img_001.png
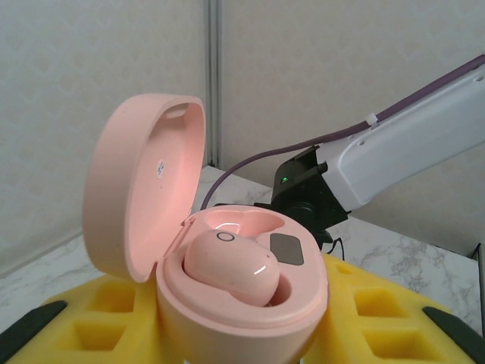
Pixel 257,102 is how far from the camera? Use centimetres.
82.1 cm.
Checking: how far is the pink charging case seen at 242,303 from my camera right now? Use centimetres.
5.5 cm.
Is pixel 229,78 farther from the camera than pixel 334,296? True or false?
True.
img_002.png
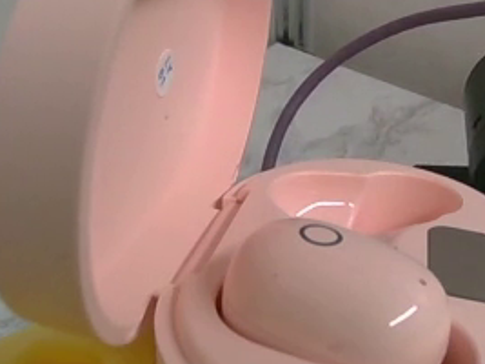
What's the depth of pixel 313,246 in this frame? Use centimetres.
6.4 cm.
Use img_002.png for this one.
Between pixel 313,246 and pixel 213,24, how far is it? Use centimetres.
4.1 cm.
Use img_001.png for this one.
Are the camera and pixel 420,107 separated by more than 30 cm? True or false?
False.
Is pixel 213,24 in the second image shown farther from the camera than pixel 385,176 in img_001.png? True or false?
False.
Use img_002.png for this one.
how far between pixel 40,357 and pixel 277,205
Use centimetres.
3.1 cm.
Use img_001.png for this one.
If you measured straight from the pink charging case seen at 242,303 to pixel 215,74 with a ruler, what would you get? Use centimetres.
84.8 cm.
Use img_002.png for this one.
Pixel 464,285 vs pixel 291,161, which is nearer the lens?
Pixel 464,285.
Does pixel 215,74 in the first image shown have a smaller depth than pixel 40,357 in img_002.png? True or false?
False.
